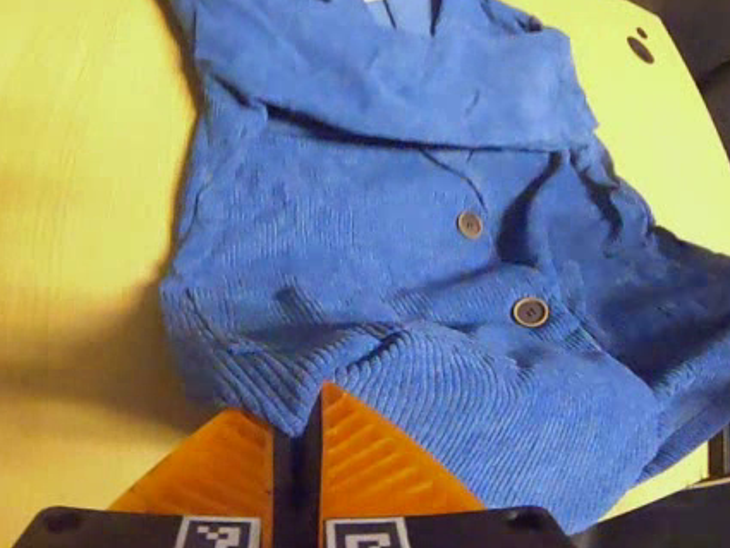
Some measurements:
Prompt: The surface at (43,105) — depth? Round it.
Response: About 0.31 meters from the camera.

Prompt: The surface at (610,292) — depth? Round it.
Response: About 0.41 meters from the camera.

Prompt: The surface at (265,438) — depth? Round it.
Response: About 0.13 meters from the camera.

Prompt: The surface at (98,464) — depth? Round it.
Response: About 0.27 meters from the camera.

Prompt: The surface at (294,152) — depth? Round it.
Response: About 0.36 meters from the camera.

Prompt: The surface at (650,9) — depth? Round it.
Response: About 0.74 meters from the camera.

